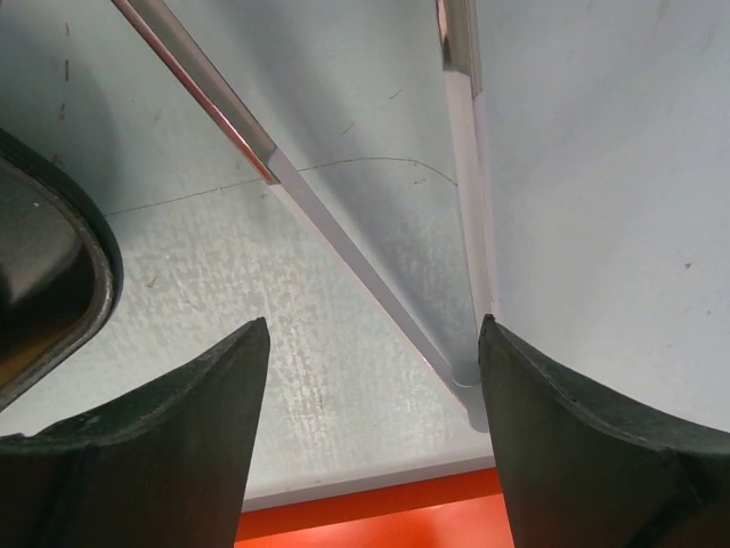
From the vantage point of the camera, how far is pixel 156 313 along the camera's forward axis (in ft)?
0.57

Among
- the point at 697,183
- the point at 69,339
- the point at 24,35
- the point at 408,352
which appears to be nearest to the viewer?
the point at 24,35

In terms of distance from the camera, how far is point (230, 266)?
0.543ft

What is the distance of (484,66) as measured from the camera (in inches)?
5.28

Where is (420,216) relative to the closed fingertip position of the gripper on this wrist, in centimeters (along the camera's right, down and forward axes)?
(1.6, -3.6, 1.3)

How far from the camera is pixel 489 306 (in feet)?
0.63

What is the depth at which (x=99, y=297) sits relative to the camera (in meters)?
0.14

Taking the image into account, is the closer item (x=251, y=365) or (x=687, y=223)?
(x=251, y=365)

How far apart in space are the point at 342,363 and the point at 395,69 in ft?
0.38

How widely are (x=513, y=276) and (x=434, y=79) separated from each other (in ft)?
0.27

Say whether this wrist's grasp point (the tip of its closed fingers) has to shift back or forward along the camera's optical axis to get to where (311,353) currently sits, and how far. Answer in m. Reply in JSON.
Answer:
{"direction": "forward", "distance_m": 0.047}

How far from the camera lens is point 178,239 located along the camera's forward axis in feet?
0.52

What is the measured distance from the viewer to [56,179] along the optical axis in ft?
0.39

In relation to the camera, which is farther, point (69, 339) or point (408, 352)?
point (408, 352)

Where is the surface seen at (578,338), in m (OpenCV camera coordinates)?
(0.093, 0.028, 0.211)

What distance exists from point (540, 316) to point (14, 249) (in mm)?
186

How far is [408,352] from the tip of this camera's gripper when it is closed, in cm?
5.8

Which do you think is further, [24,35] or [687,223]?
[687,223]

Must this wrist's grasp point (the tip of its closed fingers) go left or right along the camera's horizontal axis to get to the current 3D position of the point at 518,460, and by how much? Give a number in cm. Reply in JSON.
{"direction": "right", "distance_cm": 3.1}

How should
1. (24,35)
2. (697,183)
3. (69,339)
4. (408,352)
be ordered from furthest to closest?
1. (408,352)
2. (697,183)
3. (69,339)
4. (24,35)

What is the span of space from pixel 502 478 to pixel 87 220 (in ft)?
0.40

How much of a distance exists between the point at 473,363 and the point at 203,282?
11.7 centimetres

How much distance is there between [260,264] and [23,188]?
0.229 feet

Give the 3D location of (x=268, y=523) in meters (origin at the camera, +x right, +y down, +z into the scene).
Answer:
(-0.051, 0.133, 0.262)

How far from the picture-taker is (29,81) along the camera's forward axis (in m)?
0.12

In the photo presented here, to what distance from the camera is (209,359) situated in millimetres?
109

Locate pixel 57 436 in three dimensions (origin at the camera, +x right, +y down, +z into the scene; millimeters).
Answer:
(-42, 22, 67)
